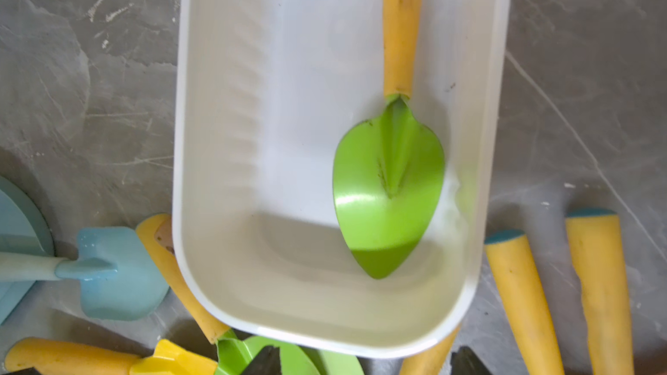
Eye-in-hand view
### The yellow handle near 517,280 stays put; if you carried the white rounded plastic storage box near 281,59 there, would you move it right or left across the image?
right

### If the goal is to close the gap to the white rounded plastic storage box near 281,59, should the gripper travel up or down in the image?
up

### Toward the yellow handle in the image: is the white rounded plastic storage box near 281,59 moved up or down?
down

